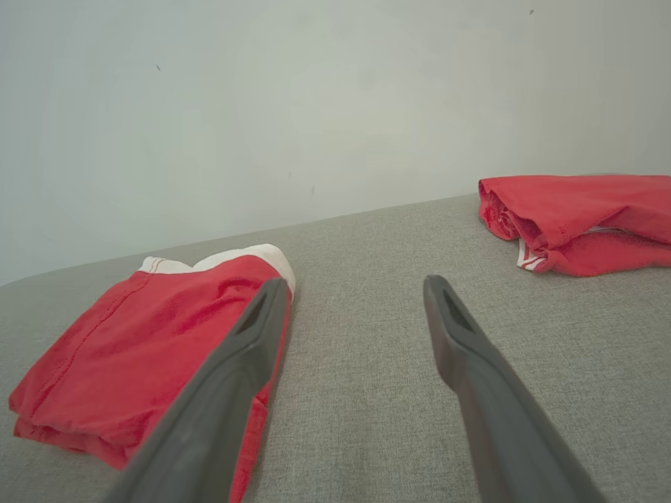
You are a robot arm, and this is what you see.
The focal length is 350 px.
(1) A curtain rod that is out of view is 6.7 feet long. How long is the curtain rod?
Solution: The curtain rod is 6.7 feet long.
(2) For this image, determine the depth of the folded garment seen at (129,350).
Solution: About 23.9 centimeters.
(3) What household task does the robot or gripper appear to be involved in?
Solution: Folding or handling clothes
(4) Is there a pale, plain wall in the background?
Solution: Yes, there is
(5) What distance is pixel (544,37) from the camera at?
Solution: About 50.4 centimeters.
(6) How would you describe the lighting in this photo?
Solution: The lighting is soft and fairly even, with no harsh shadows.
